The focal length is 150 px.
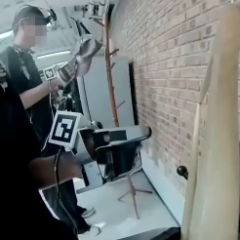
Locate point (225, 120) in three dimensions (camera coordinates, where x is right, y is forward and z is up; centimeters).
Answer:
(5.3, 6.3, 0.2)

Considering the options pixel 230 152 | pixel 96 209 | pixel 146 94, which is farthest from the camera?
pixel 96 209

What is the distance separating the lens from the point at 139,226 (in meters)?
1.27

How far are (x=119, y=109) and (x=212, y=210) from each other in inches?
71.28

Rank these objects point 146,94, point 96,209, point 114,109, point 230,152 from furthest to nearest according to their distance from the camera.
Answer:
point 96,209, point 146,94, point 114,109, point 230,152

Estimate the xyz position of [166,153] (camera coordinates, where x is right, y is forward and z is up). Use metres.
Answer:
(0.375, 1.181, -0.278)

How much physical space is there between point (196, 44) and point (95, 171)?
26.64 inches

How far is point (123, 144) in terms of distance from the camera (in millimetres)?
312

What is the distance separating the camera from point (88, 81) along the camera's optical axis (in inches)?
65.76

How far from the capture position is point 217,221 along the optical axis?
0.04 meters

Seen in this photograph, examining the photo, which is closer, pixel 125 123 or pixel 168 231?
pixel 168 231

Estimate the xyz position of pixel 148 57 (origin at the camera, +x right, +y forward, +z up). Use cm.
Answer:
(21.0, 124.9, 52.5)

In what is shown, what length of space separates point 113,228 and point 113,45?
3.07 m

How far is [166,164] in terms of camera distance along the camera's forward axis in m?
1.22

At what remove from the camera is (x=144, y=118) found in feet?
5.36

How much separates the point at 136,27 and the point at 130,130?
4.973 ft

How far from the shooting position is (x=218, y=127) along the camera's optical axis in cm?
6.3

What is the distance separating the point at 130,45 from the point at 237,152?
1.95m

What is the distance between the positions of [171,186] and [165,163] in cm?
22.6

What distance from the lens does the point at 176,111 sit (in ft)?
2.96

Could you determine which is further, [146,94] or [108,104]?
[108,104]

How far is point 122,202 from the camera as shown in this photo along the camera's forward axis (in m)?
1.66

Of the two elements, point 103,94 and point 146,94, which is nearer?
point 146,94
